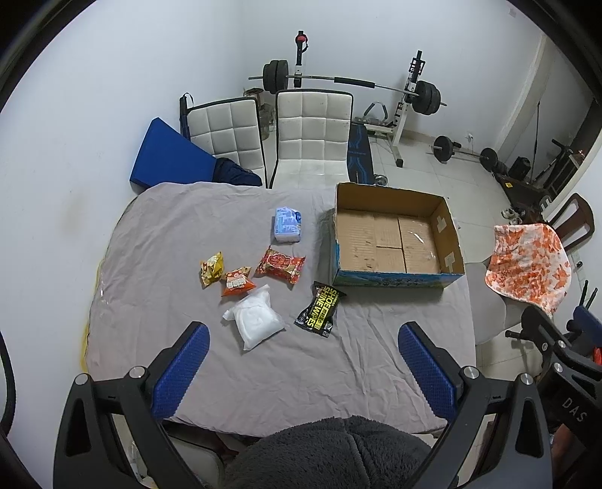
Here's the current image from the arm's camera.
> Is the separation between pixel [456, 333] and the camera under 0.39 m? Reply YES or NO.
NO.
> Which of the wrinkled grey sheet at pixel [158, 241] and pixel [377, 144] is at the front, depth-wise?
The wrinkled grey sheet at pixel [158, 241].
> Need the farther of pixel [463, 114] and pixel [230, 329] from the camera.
Pixel [463, 114].
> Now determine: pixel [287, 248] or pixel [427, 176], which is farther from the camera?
Pixel [427, 176].
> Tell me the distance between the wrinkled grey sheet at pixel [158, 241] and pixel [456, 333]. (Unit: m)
Approx. 0.885 m.
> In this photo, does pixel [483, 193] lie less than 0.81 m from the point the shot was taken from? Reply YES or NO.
NO.
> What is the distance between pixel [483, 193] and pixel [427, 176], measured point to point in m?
Approx. 0.727 m.
